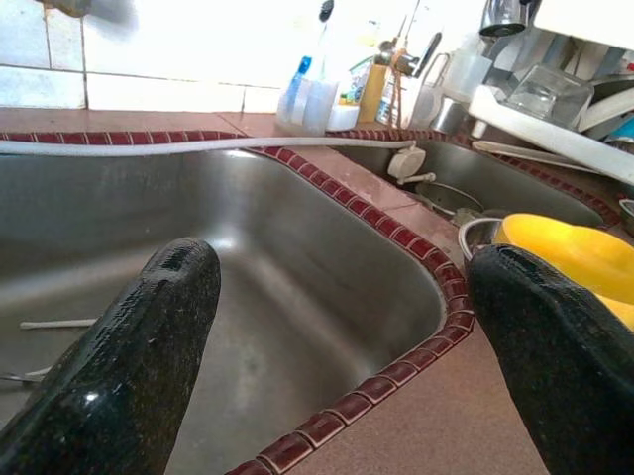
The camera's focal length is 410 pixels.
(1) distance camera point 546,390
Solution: 7.1 centimeters
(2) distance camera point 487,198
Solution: 76.6 centimeters
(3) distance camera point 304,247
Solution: 45.0 centimeters
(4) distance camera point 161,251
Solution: 9.2 centimeters
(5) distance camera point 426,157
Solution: 76.6 centimeters
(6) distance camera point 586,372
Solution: 6.3 centimeters
